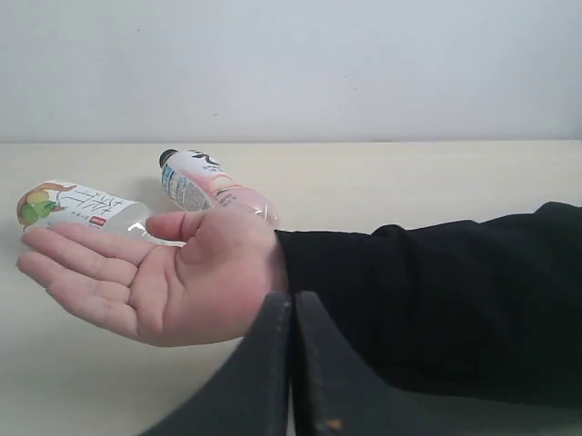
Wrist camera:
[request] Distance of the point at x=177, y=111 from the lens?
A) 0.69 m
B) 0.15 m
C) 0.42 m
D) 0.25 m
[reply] A
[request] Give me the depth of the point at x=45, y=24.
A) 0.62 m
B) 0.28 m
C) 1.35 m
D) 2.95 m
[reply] A
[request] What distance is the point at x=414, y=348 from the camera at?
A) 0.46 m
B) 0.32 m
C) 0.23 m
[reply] C
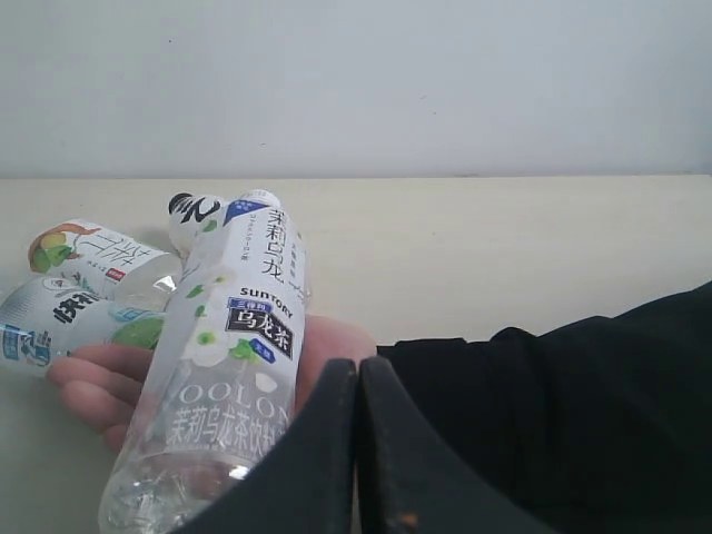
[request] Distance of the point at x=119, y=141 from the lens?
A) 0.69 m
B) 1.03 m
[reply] A
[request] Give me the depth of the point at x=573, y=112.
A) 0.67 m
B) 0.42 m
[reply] A
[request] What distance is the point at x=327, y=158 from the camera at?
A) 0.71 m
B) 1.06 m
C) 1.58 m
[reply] A
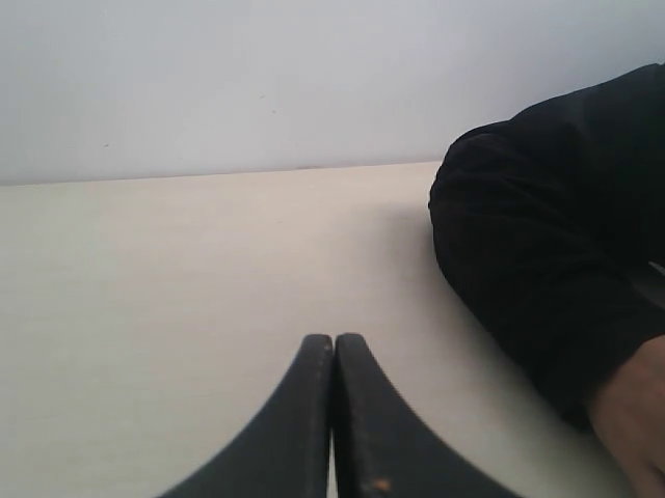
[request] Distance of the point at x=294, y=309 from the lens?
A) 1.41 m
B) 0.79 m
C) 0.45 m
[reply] C
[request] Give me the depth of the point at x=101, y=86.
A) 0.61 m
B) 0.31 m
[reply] A
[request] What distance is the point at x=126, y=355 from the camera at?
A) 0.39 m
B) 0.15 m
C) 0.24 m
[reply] A
